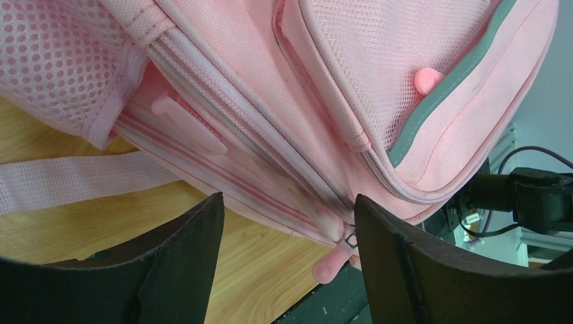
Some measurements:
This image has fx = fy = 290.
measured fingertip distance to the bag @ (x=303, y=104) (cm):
5.2
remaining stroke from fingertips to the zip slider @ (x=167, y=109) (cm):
0.9
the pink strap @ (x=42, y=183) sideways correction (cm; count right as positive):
-13.6
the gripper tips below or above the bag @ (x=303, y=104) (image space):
below
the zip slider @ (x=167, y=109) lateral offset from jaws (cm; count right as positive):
-4.8
